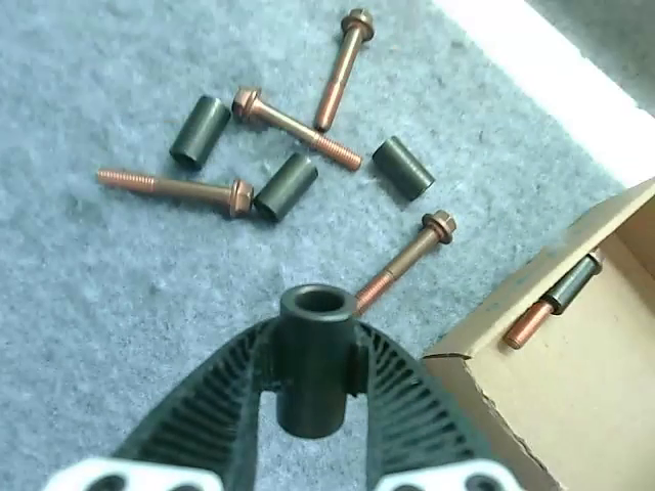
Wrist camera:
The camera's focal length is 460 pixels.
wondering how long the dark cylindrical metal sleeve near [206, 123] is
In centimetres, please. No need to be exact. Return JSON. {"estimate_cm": 4}
